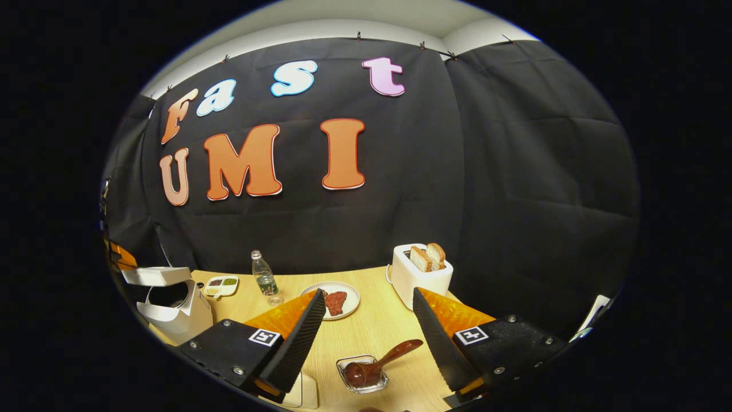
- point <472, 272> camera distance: 711 mm.
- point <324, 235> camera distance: 694 mm.
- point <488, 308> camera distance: 590 mm.
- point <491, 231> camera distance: 632 mm.
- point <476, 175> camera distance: 692 mm.
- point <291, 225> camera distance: 658 mm.
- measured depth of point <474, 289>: 684 mm.
